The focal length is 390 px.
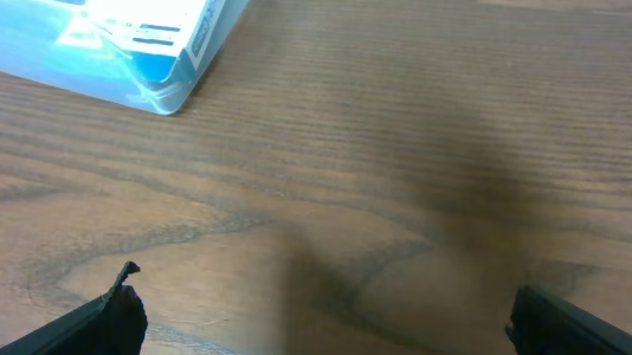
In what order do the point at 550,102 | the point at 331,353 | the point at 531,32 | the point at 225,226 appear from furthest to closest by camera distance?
the point at 531,32
the point at 550,102
the point at 225,226
the point at 331,353

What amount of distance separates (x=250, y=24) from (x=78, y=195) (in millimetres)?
149

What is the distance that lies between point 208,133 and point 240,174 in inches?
1.35

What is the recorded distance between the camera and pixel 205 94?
0.233 meters

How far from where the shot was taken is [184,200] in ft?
0.661

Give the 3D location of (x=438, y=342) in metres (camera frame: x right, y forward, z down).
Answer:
(0.053, 0.166, 0.072)

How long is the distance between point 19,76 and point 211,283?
0.189 meters

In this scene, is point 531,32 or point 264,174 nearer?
point 264,174

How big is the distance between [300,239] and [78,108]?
0.520 ft

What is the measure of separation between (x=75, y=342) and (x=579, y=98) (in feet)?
0.857

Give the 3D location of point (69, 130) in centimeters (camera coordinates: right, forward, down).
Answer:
(-14.4, 22.5, -2.7)

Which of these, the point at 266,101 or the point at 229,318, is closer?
the point at 229,318

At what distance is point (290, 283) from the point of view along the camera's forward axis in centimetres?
18.0

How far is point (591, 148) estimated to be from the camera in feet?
0.676

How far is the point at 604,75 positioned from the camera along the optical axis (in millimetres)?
229

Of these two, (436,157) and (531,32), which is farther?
(531,32)

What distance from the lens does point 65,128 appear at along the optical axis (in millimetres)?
226

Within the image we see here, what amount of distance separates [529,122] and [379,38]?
0.105 metres

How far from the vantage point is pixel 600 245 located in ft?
0.595

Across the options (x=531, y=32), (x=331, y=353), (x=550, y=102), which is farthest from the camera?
(x=531, y=32)

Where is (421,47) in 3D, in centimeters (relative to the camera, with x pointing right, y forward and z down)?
(6.8, 24.4, -8.3)

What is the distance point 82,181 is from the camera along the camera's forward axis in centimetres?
21.0

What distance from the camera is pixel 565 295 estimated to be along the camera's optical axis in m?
0.172
